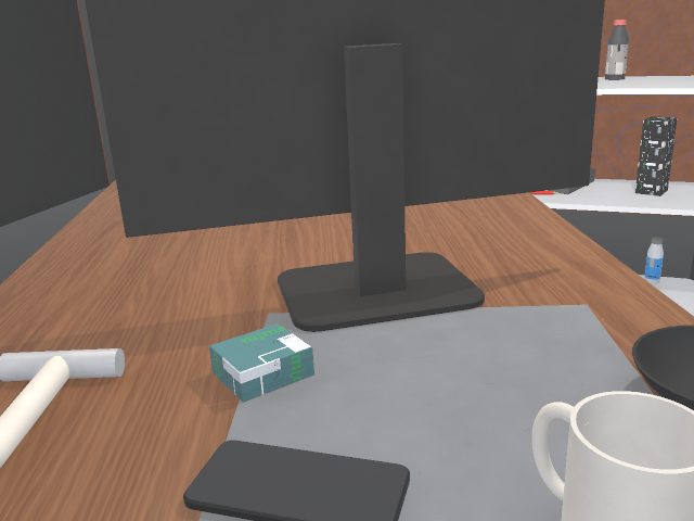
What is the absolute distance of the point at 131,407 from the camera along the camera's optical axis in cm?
57.2

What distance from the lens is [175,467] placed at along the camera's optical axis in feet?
1.616

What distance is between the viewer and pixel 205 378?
0.613 metres

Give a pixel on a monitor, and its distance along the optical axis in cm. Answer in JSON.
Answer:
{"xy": [344, 125], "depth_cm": 70.3}

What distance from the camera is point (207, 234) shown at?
1.023 m

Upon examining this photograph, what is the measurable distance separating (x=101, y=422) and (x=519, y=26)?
1.896 feet

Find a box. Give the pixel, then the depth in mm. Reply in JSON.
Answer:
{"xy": [261, 361], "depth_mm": 574}

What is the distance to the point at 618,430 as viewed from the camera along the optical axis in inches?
15.33

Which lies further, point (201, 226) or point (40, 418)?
point (201, 226)

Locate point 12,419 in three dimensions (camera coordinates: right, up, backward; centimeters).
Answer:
(-26.5, -12.6, -52.0)

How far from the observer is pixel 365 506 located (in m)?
0.431

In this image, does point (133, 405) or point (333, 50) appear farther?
point (333, 50)

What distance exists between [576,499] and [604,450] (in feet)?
0.173

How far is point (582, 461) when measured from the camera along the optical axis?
0.343m

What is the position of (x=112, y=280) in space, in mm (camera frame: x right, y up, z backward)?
(-307, -26, -859)

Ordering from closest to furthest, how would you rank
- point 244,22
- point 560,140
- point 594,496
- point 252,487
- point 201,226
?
point 594,496 < point 252,487 < point 244,22 < point 201,226 < point 560,140

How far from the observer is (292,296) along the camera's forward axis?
0.754 metres

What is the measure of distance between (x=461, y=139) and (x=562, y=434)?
14.17 inches

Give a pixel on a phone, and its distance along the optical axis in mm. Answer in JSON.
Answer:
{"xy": [296, 485], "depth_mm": 453}

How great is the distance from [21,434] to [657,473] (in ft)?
1.497

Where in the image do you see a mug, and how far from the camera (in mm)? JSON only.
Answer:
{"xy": [629, 441], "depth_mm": 391}
